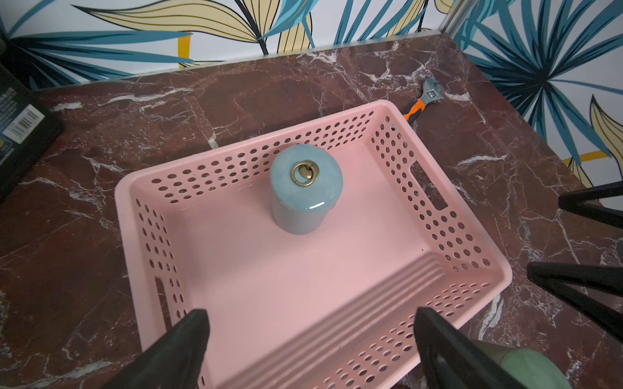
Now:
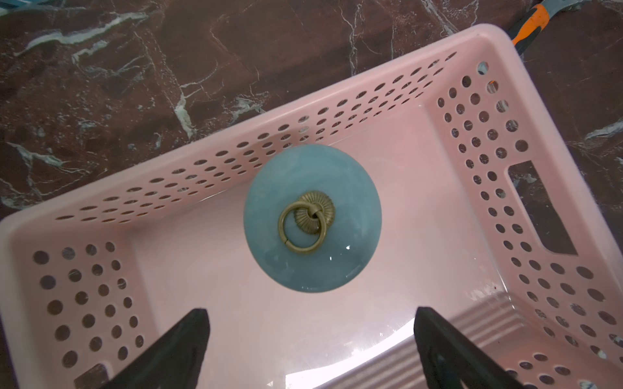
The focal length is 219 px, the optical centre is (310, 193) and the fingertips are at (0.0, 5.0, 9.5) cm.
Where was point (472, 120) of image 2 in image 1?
[388, 146]
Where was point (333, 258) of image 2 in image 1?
[319, 191]
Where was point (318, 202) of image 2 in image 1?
[310, 163]
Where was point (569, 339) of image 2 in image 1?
[463, 266]
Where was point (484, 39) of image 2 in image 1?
[384, 106]
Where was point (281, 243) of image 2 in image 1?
[292, 181]
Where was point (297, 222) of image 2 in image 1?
[300, 173]
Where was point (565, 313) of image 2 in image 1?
[456, 248]
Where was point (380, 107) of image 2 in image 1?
[339, 139]
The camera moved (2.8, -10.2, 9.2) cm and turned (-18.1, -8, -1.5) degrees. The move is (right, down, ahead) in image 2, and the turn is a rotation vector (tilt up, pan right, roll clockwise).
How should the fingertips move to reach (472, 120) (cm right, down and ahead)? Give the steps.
Same point in image 1: (388, 146)
Lens distortion: small
Without the rotation = (388, 146) rotated by (18.1, 8, 1.5) degrees = (441, 62)
Shift in y = 62 - 120 = -58 px
Pixels from centre = 62 - 193 = -131 px
Depth = (focal length * move down - pixels from centre * move ahead) / shift = (219 * (-10.2) - (-131) * 9.2) / (-58) = (-2233.8 - (-1205.2)) / (-58) = -1028.6 / (-58) = 17.7 cm
Right of the camera: about 13.1 cm
Down from the camera: about -5.5 cm
Offset = (right, down, depth) - fingertips = (13.1, -5.5, 17.7) - (0.0, 5.0, 9.5) = (13.1, -10.5, 8.2) cm
Is that point where the fingertips would close? no
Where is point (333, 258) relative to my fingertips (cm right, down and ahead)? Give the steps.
Same point in image 1: (319, 191)
Lens distortion: small
Without the rotation = (319, 191) rotated by (18.1, 8, 1.5) degrees = (353, 119)
Shift in y = 119 - 258 = -139 px
Pixels from centre = 119 - 193 = -74 px
Depth = (focal length * move down - pixels from centre * move ahead) / shift = (219 * (-10.2) - (-74) * 9.2) / (-139) = (-2233.8 - (-680.8)) / (-139) = -1553 / (-139) = 11.2 cm
Right of the camera: about 1.1 cm
Down from the camera: about 3.1 cm
Offset = (right, down, depth) - fingertips = (1.1, 3.1, 11.2) - (0.0, 5.0, 9.5) = (1.1, -1.9, 1.7) cm
Is that point where the fingertips would close? no
